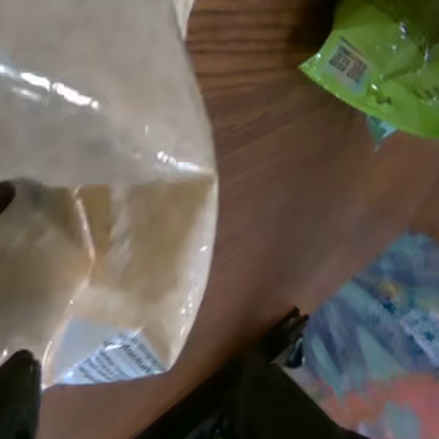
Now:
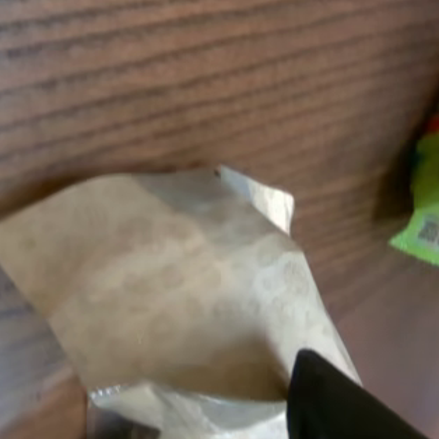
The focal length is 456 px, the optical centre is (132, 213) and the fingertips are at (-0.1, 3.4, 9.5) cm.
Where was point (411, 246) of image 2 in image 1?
[320, 73]
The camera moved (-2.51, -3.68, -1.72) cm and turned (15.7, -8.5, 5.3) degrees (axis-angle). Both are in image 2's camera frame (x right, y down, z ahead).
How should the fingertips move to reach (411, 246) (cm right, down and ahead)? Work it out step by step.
Match in image 1: (320, 73)
Lens distortion: small
Corrected for the turn = (320, 73) rotated by (-15.7, 8.5, -5.3) degrees = (384, 177)
Parallax in y = 177 - 246 = -69 px
Pixels from centre = 177 - 213 = -36 px
Depth = (focal length × move down - pixels from centre × move ahead) / parallax = (456 × (-3.68) - (-36) × (-1.72)) / (-69) = (-1678.08 - 61.92) / (-69) = -1740 / (-69) = 25.2 cm
Right of the camera ≈ 15.6 cm
Down from the camera ≈ 1.9 cm
Offset = (right, down, depth) - fingertips = (15.6, 1.9, 25.2) - (-0.1, 3.4, 9.5) = (15.7, -1.5, 15.7) cm
If I closed now, would that point be between the fingertips? no
